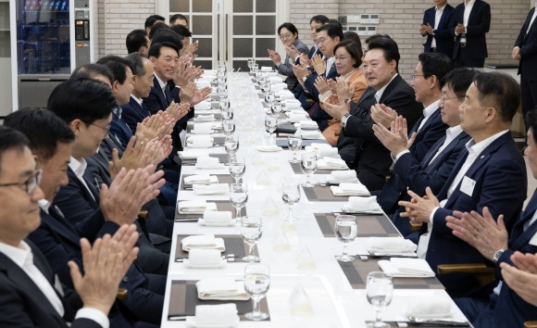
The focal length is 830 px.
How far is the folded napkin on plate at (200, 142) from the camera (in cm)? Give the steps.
Edges: (186, 141), (213, 141)
Actual span ~ 18.7 cm
Span in pixels = 213 - 186 = 27 px
Distance = focal length * actual span / span in pixels = 830 * 18.7 / 27 = 574.9 cm
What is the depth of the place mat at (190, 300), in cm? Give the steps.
Edges: (169, 300), (267, 300)
Actual span ~ 32.2 cm
Span in pixels = 267 - 169 = 98 px
Distance = focal length * actual span / span in pixels = 830 * 32.2 / 98 = 272.7 cm
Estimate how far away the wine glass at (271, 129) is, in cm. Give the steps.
Edges: (271, 113), (271, 144)
Actual span ~ 21.0 cm
Span in pixels = 144 - 113 = 31 px
Distance = focal length * actual span / span in pixels = 830 * 21.0 / 31 = 562.3 cm
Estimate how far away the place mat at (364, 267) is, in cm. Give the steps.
Edges: (338, 261), (443, 288)
Actual span ~ 39.4 cm
Span in pixels = sqrt((443 - 338)**2 + (288 - 261)**2) = 108 px
Distance = focal length * actual span / span in pixels = 830 * 39.4 / 108 = 302.8 cm
